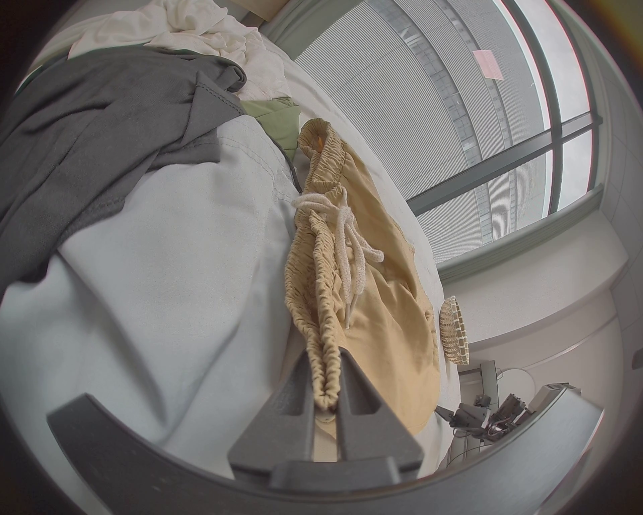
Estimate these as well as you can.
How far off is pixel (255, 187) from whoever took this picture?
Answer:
It's roughly 0.097 meters from the lens.
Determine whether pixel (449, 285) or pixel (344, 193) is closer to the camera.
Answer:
Closer: pixel (344, 193)
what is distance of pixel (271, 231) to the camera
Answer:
0.120 meters.
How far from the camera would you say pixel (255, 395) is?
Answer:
Estimated at 0.071 meters.
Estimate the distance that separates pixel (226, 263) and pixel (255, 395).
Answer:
Estimated: 0.068 meters.
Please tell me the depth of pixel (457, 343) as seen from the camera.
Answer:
Depth: 0.448 meters.
